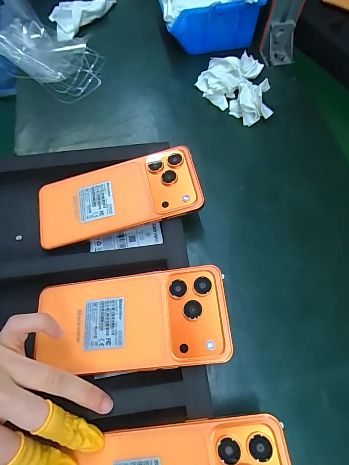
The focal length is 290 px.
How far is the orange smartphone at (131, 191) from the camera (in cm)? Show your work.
Edge pixels: (39, 220), (197, 175)
Physical size across the view: about 16.5 cm
Size in pixels = sqrt((197 - 39)^2 + (220 - 175)^2) = 164 px
Depth = focal length * physical size / size in pixels = 290 * 16.5 / 164 = 29.2 cm
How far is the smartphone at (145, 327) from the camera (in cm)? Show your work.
Edge pixels: (35, 337), (229, 317)
Physical size across the view: about 16.2 cm
Size in pixels = sqrt((229 - 35)^2 + (337 - 317)^2) = 195 px
Depth = focal length * physical size / size in pixels = 290 * 16.2 / 195 = 24.1 cm
